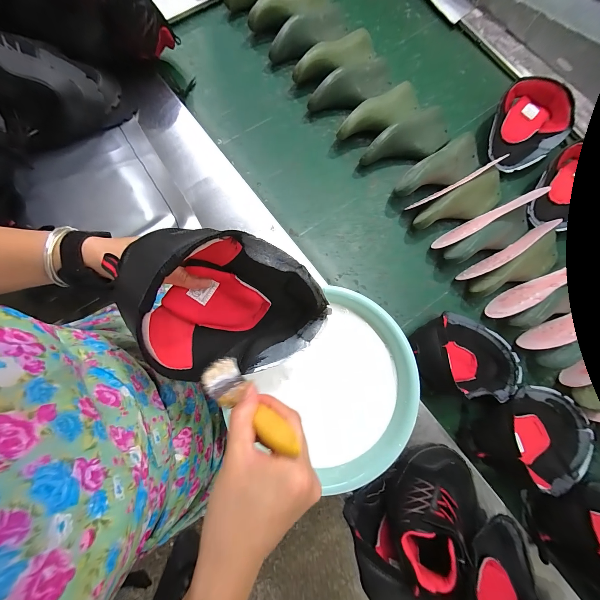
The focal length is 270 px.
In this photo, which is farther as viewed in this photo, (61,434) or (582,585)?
(582,585)

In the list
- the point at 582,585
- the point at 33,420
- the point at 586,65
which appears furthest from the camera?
the point at 586,65

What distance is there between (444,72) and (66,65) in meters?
0.884

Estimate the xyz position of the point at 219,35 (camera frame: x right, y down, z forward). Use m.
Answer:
(-0.214, -0.705, 0.710)

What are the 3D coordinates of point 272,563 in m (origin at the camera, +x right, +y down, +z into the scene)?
(-0.112, 1.091, 1.106)

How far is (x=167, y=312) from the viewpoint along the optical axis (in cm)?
29.6

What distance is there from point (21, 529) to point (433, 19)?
1.248 m

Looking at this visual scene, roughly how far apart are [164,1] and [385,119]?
0.690 m

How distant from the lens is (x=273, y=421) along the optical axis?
0.691 ft

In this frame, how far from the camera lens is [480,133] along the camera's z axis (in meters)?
0.706

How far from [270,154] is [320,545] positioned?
1.438 metres

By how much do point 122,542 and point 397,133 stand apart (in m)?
0.773

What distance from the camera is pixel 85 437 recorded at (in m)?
0.194

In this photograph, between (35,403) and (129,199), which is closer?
(35,403)

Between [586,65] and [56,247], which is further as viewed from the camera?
[586,65]

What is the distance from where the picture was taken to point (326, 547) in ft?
3.570

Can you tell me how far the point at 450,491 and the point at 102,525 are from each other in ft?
1.672

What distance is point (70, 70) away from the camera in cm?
52.2

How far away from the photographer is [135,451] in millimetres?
233

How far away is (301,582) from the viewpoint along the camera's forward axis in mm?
1062

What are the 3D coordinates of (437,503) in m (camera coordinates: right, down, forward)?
(0.229, 0.337, 0.442)

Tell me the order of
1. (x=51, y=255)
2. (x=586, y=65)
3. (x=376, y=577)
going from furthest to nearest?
(x=586, y=65), (x=376, y=577), (x=51, y=255)

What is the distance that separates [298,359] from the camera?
455 mm
